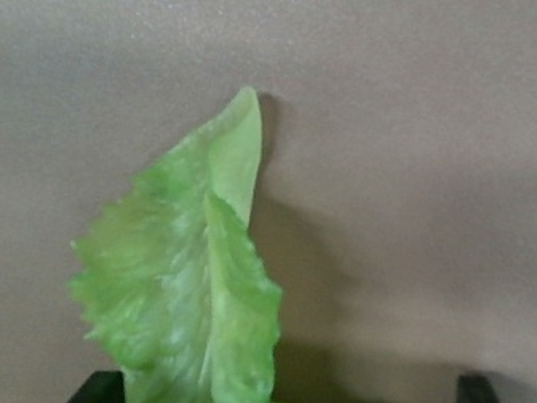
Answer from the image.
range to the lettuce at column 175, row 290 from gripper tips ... 5 centimetres.
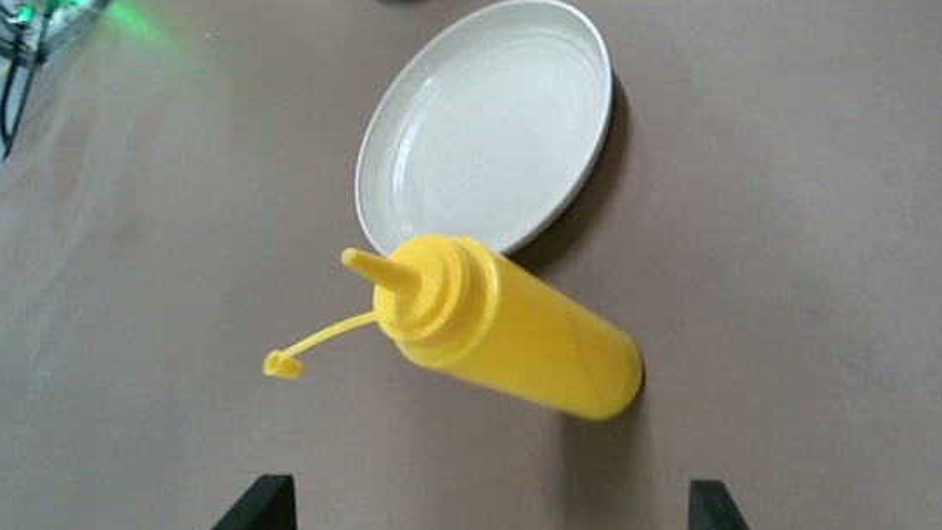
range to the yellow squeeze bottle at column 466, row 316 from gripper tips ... 7 centimetres.
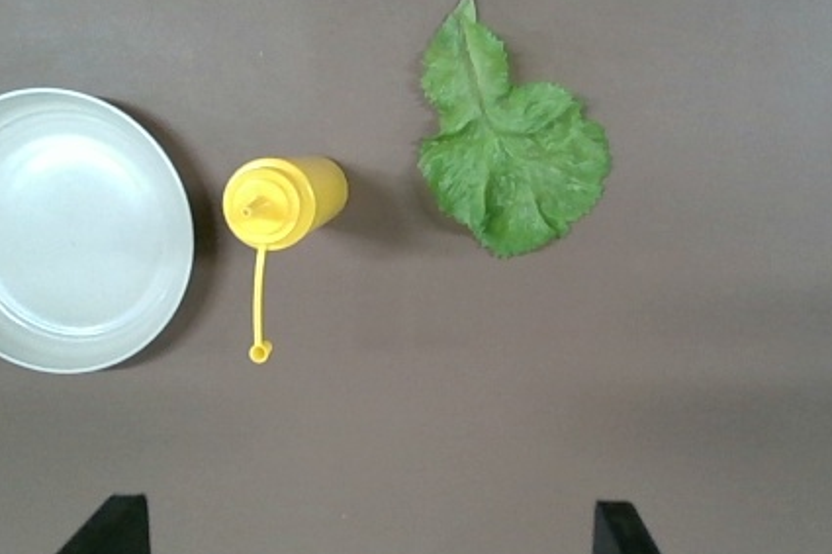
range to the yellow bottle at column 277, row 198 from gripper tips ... 24 centimetres.
